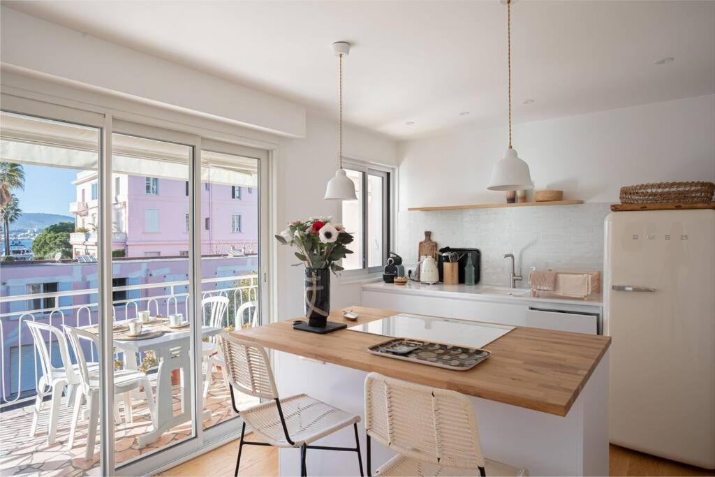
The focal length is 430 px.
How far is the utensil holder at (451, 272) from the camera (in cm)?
435.5
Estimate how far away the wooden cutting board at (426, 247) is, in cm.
466.4
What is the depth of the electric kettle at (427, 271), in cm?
435.9
